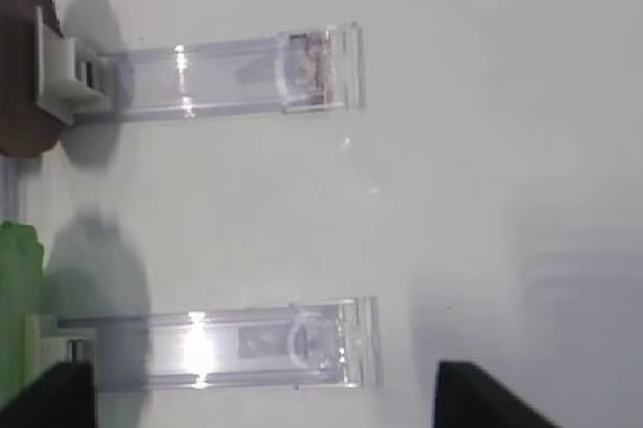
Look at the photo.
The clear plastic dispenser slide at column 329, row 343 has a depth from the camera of 34 cm.
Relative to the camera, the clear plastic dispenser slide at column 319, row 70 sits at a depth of 35 cm.
